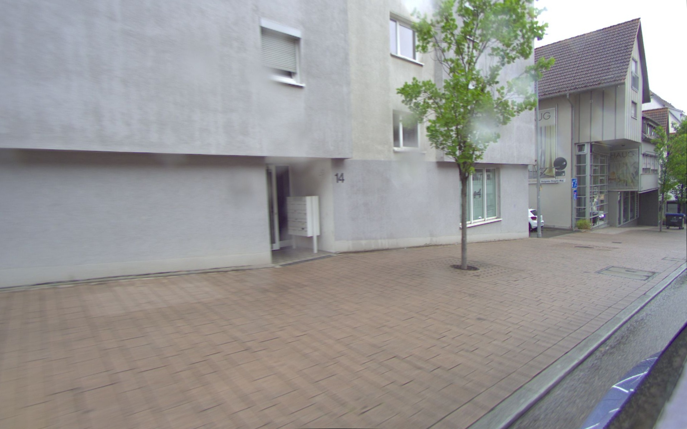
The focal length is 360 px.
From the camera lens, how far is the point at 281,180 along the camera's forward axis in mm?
10850

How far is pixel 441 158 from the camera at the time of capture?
11.9 m

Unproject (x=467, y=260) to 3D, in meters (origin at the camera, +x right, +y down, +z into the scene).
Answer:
(3.19, 1.19, 8.83)

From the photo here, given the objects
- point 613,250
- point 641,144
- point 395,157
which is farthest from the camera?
point 641,144

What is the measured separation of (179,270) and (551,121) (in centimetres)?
2644

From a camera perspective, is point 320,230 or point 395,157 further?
point 395,157

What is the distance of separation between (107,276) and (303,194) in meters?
5.29

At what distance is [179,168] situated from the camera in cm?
657

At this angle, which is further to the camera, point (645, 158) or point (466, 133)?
point (645, 158)

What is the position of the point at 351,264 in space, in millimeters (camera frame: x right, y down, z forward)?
(268, 1141, 7858)

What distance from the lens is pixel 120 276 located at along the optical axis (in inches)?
233

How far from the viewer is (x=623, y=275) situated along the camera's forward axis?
7.82 metres

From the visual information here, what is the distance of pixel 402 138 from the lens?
11036 mm

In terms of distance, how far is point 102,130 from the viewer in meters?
5.54

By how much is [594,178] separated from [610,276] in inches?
824

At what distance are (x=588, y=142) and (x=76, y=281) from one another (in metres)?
28.5

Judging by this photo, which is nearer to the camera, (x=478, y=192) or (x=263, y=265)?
(x=263, y=265)

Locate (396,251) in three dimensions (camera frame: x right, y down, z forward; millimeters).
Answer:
(1601, 1095, 9905)

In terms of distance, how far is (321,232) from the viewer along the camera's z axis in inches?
376

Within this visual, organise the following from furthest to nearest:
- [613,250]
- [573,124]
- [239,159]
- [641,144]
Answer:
[641,144] → [573,124] → [613,250] → [239,159]

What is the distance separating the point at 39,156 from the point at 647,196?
4377 centimetres

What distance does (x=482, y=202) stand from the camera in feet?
47.4

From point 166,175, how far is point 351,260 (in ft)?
13.8
